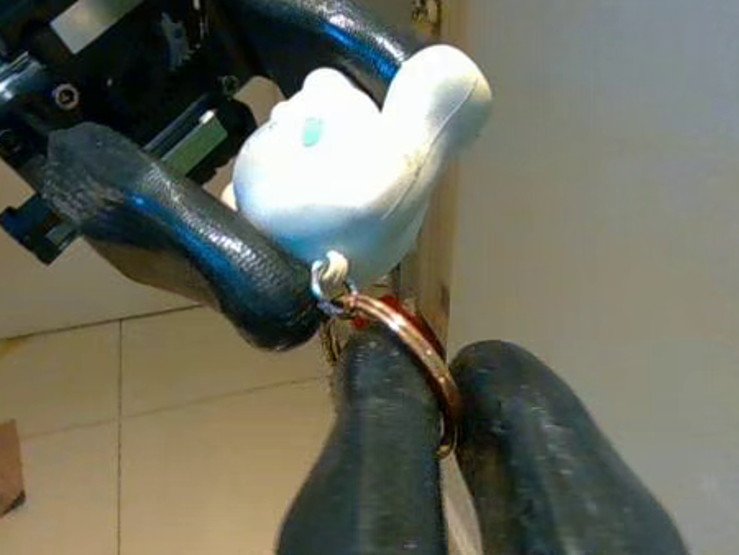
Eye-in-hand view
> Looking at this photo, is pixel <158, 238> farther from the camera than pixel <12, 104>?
no
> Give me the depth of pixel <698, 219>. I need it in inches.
Maybe 18.9 inches.
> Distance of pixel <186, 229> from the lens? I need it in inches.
About 3.7 inches.
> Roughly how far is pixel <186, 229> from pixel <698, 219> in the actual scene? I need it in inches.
Best guess: 18.5 inches.
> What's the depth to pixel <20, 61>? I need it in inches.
Pixel <20, 61> sits about 4.9 inches away.
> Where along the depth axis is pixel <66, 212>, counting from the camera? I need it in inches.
Its depth is about 4.2 inches.
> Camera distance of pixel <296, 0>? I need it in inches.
I'd estimate 4.8 inches.
